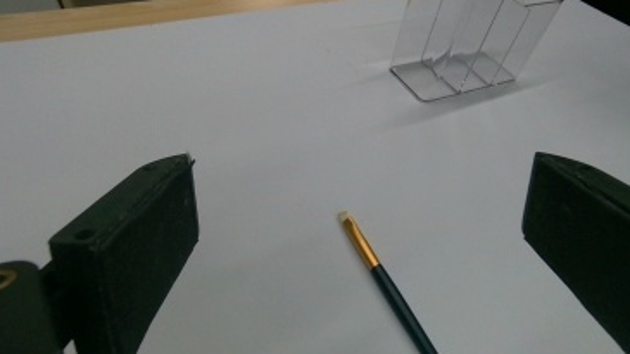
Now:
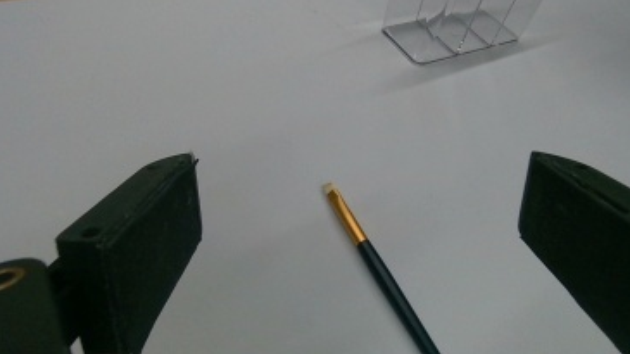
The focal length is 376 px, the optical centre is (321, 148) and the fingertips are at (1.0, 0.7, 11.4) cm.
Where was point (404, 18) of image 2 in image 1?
[410, 58]
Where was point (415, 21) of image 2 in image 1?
[420, 61]
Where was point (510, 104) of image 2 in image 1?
[509, 139]
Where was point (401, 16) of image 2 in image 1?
[407, 56]
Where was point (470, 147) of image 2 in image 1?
[473, 179]
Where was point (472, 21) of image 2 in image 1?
[473, 62]
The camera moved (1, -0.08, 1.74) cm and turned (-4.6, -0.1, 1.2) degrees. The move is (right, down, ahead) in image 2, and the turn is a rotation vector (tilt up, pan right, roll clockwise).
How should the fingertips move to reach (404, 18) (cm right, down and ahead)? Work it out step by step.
Match in image 1: (410, 58)
Lens distortion: small
With the camera's turn undone = (410, 58) rotated by (4.6, 0.1, -1.2) degrees = (410, 23)
Disparity in x = 410 - 404 = 6 px, too small to triangulate
Depth by eye ~ 30.6 cm
Right of the camera = (x - centre x) * depth / focal length = (404 - 321) * 30.6 / 376 = 6.8 cm
Down from the camera = (y - centre y) * depth / focal length = (18 - 148) * 30.6 / 376 = -10.6 cm
From the fingertips = (right, down, depth) - fingertips = (6.8, -10.6, 30.6) - (1.0, 0.7, 11.4) = (5.8, -11.3, 19.2) cm
Between the fingers? no
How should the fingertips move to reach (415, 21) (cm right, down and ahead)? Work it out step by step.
Match in image 1: (420, 61)
Lens distortion: small
With the camera's turn undone = (420, 61) rotated by (4.6, 0.1, -1.2) degrees = (421, 26)
Disparity in x = 421 - 415 = 6 px, too small to triangulate
Depth by eye ~ 29.5 cm
Right of the camera = (x - centre x) * depth / focal length = (415 - 321) * 29.5 / 376 = 7.4 cm
Down from the camera = (y - centre y) * depth / focal length = (21 - 148) * 29.5 / 376 = -10.0 cm
From the fingertips = (right, down, depth) - fingertips = (7.4, -10.0, 29.5) - (1.0, 0.7, 11.4) = (6.4, -10.7, 18.1) cm
Between the fingers? no
